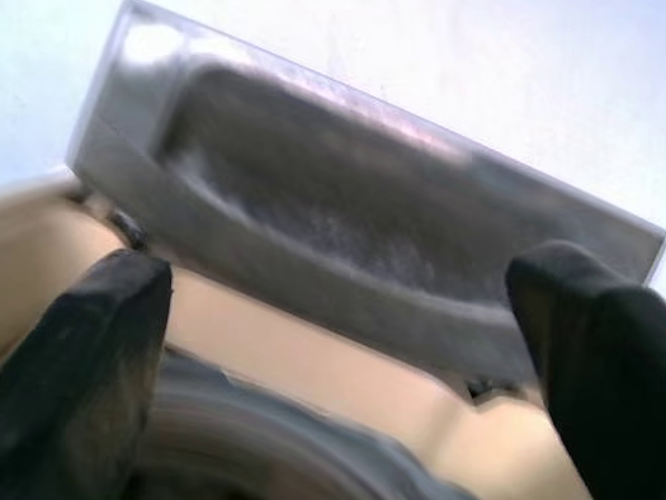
Operator: Length of the straight line joining the lid at pixel (x=372, y=223) and the spot at (x=121, y=353)? Answer in m.
Robot: 0.323 m
Operator: Tell me the distance from the viewpoint to the spot at (x=537, y=121). Answer in m.
Robot: 0.510 m
Operator: From this vantage point, how far off is the spot at (x=121, y=353)? Answer in m.
Robot: 0.070 m
